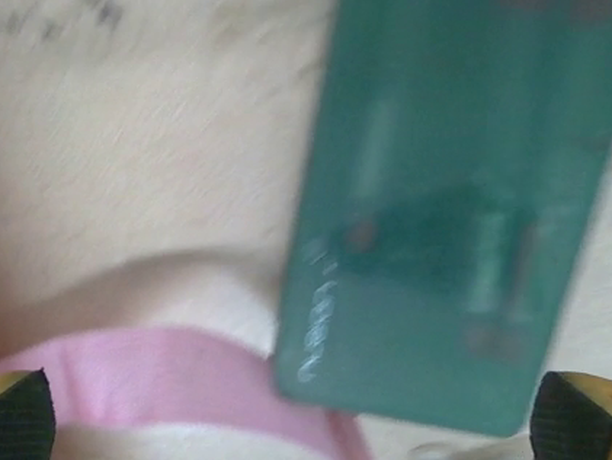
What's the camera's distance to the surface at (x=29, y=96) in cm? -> The depth is 15.0 centimeters.
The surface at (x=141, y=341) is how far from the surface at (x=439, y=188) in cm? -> roughly 9.5 centimeters
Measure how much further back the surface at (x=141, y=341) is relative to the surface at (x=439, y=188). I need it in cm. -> 3.1 centimeters.
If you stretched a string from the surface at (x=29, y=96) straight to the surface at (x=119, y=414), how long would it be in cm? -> Straight line: 9.3 centimeters.
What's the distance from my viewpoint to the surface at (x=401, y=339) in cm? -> Around 14.7 centimeters.
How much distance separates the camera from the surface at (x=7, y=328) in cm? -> 17.3 centimeters from the camera.
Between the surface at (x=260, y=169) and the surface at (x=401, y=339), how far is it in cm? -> Approximately 5.8 centimeters.
